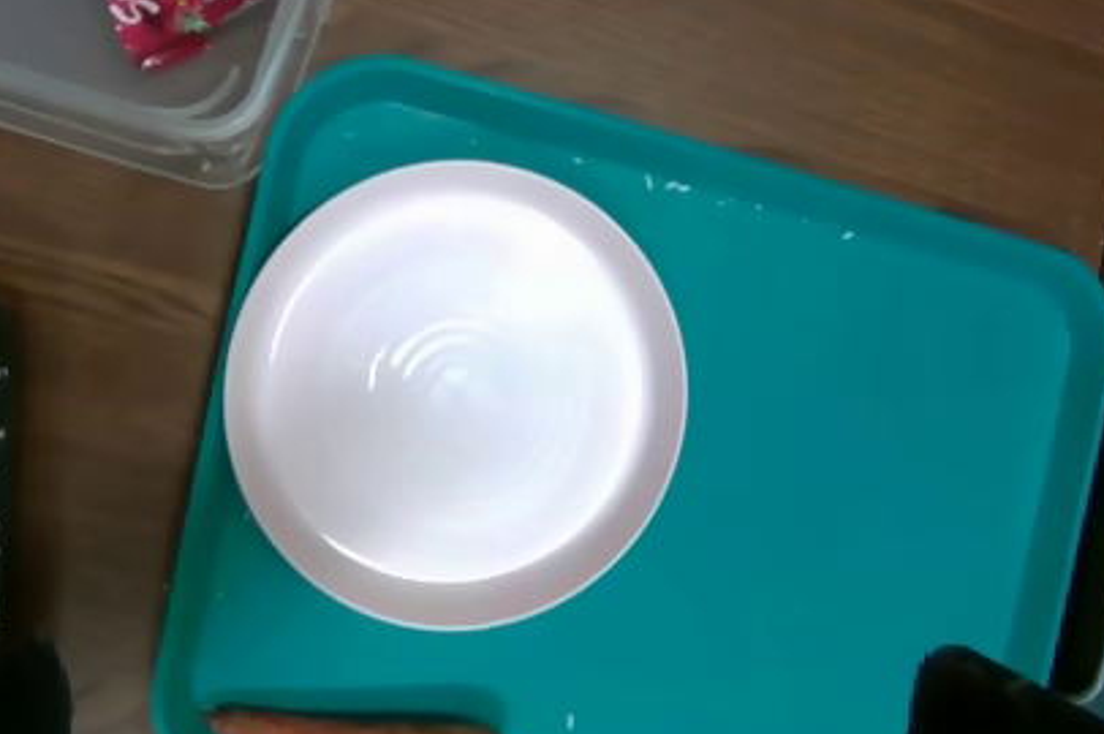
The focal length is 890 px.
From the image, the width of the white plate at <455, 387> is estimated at 7.3 inches.
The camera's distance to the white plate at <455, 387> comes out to 14.4 inches.
